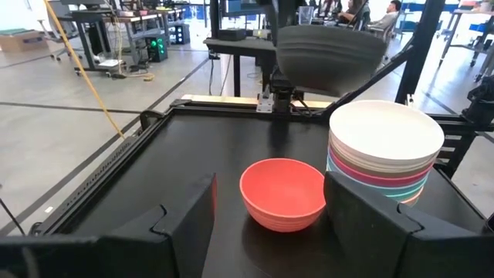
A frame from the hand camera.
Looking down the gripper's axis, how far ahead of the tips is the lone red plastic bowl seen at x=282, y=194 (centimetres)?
31.1 centimetres
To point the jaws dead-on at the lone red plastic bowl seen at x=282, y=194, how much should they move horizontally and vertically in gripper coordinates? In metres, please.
0.052 metres right, 0.199 metres down
